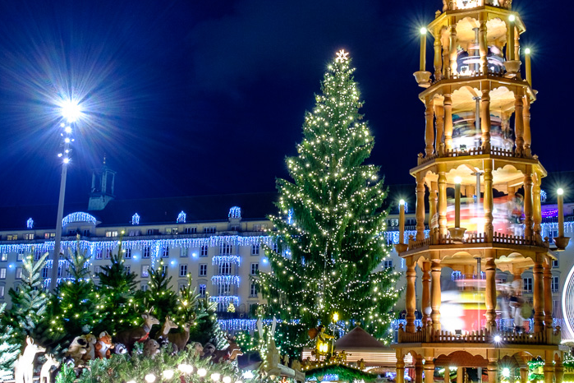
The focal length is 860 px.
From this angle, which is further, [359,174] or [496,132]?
[359,174]

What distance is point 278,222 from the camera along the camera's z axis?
1589 inches

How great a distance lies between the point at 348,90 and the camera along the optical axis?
41.1 m

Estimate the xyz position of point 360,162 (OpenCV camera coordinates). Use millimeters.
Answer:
(3497, -1394, 40942)

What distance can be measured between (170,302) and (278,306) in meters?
11.5

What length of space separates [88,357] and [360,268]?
23.3 meters

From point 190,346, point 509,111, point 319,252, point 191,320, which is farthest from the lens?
point 319,252

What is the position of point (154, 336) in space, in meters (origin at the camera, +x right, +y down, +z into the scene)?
(-3.33, 3.65, 22.23)

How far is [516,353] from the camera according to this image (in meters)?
20.4

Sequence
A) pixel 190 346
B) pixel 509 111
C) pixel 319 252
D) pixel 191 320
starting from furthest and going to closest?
pixel 319 252
pixel 191 320
pixel 509 111
pixel 190 346

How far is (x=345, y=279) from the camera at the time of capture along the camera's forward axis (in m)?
38.1

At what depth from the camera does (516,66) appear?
857 inches

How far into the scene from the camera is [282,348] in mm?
38392

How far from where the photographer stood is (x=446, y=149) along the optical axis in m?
21.7

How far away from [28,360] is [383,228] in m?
26.1

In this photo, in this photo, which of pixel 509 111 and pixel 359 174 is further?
pixel 359 174

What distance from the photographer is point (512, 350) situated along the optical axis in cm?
2025

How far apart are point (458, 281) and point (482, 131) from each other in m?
3.87

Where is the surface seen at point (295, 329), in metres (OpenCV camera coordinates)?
(0.38, 6.06, 38.31)

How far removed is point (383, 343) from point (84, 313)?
10950 mm

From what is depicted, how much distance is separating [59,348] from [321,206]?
21964mm

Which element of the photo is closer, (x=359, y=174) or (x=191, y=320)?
(x=191, y=320)

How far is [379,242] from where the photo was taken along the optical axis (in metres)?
39.5
